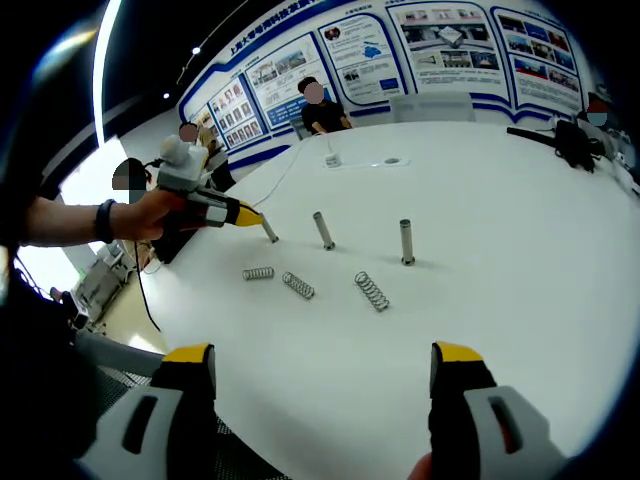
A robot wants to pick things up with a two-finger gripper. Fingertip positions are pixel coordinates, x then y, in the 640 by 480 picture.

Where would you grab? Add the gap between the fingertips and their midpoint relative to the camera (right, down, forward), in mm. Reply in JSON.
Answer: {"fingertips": [[288, 296], [308, 277]], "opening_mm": 36, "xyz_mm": [-32, 49, 263]}

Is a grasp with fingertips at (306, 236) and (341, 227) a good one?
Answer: Yes

